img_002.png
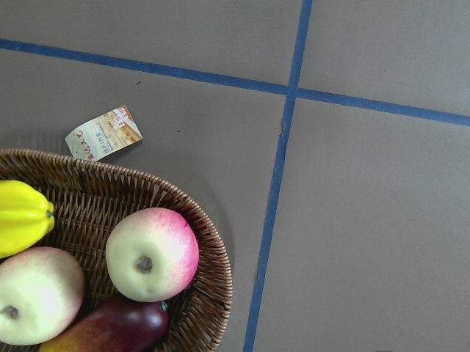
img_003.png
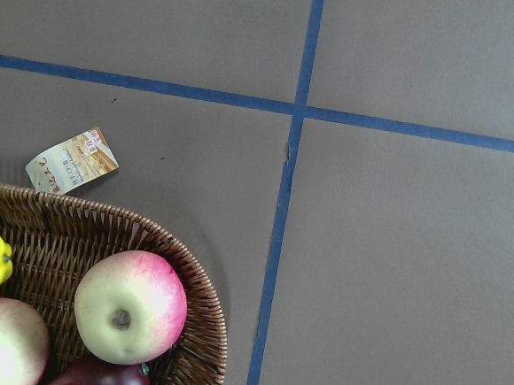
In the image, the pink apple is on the left.
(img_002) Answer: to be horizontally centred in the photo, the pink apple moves right.
